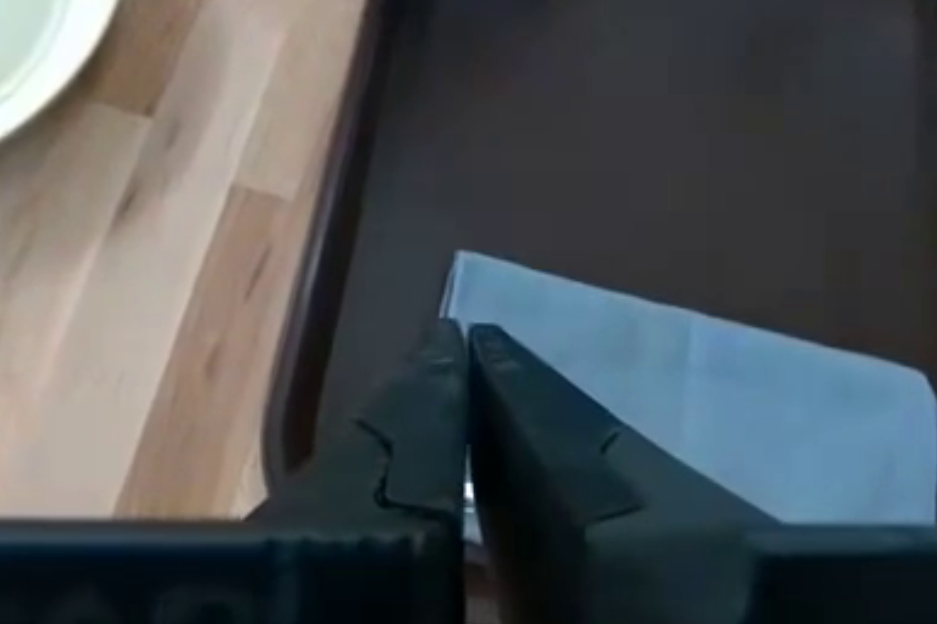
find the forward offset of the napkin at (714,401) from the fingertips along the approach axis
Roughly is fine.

21 centimeters

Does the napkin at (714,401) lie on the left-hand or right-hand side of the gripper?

right

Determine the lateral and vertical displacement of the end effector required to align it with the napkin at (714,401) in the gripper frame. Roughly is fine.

13 centimeters to the right, then 14 centimeters down

